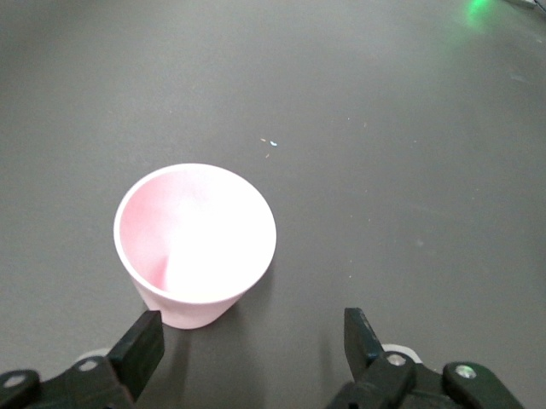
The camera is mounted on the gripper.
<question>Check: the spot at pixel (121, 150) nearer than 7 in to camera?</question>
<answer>no</answer>
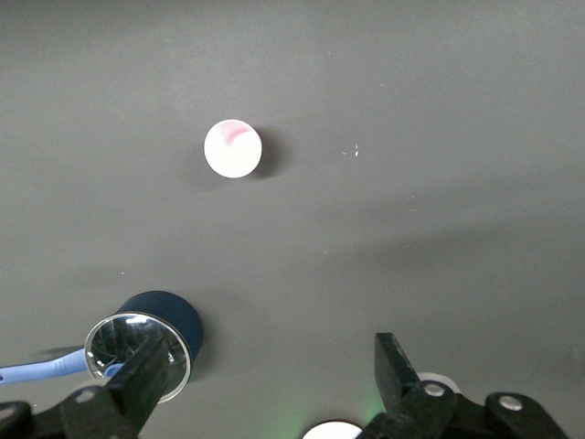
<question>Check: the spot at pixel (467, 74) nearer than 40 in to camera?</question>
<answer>yes</answer>
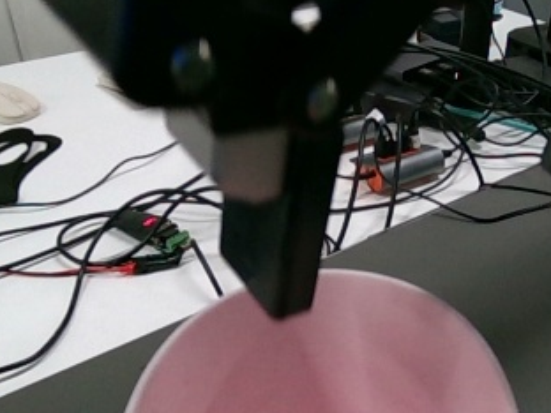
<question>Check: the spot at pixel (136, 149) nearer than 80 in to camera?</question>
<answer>yes</answer>
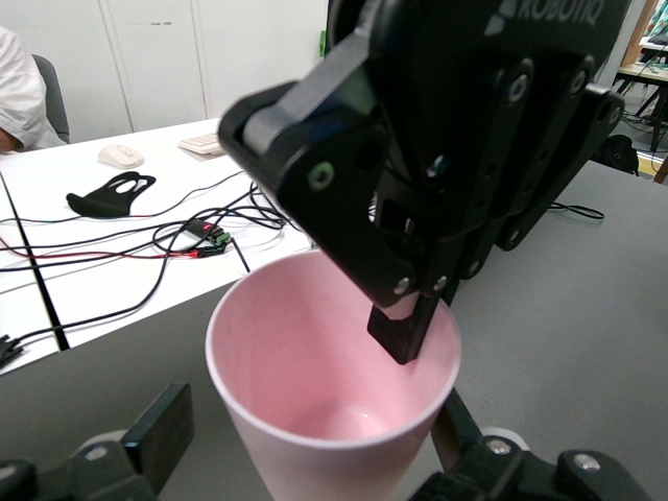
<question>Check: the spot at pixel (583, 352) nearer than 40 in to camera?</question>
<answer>yes</answer>
